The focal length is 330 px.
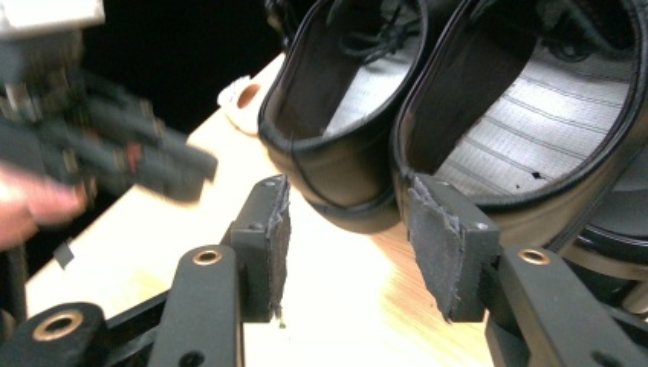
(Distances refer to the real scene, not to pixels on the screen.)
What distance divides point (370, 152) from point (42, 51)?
0.193 m

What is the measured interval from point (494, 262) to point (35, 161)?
212 millimetres

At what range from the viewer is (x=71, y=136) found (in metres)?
0.184

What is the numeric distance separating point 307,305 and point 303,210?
0.107 metres

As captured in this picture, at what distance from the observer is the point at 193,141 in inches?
20.75

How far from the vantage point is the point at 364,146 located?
0.504 ft

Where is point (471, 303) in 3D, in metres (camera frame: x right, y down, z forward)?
(0.034, 0.028, 0.076)

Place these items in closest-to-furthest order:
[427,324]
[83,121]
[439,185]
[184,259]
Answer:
[184,259], [439,185], [83,121], [427,324]

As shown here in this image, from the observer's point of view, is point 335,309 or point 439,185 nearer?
point 439,185

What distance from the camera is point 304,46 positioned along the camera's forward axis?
0.203 m

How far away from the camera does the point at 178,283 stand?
6.1 centimetres

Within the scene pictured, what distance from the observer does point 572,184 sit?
0.115 metres

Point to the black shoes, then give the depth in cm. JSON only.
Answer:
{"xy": [367, 100], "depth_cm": 22.0}

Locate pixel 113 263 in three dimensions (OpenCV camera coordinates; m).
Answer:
(-0.268, 0.103, 0.422)

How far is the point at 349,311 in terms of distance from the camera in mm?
291

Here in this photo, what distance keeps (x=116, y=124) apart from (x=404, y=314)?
256 mm

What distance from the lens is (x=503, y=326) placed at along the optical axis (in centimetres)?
6.8

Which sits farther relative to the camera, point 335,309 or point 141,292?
point 141,292
